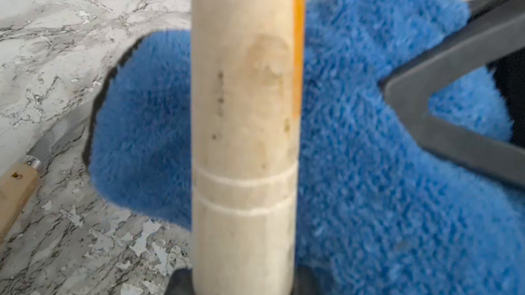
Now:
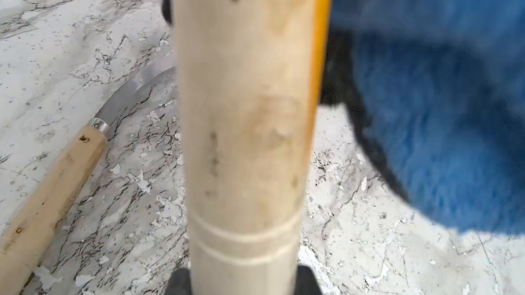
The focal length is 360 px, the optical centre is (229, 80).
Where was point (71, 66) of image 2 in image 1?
[0, 106]
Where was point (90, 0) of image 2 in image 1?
[21, 41]
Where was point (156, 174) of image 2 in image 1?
[89, 208]
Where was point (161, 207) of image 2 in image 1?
[93, 240]
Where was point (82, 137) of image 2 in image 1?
[15, 174]
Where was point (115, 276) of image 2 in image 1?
out of view
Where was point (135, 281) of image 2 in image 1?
out of view
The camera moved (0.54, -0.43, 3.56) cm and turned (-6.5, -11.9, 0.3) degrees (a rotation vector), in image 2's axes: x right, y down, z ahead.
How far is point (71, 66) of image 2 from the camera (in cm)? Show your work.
Same point in image 1: (0, 106)
Lens distortion: small
Corrected for the turn = (0, 106) rotated by (6.5, 11.9, -0.3) degrees = (94, 65)
Parallax in x = 94 - 71 = 23 px
Pixels from centre = 94 - 229 = -135 px
Depth = (focal length * move right - pixels from centre * move ahead) / parallax = (360 * 0.54 - (-135) * 3.56) / 23 = (194.4 - (-480.6)) / 23 = 675 / 23 = 29.3 cm
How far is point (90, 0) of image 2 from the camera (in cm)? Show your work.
Same point in image 1: (21, 41)
Lens distortion: small
Corrected for the turn = (21, 41) rotated by (6.5, 11.9, -0.3) degrees = (108, 5)
Parallax in x = 108 - 90 = 18 px
Pixels from centre = 108 - 229 = -121 px
Depth = (focal length * move right - pixels from centre * move ahead) / parallax = (360 * 0.54 - (-121) * 3.56) / 18 = (194.4 - (-430.76)) / 18 = 625.16 / 18 = 34.7 cm
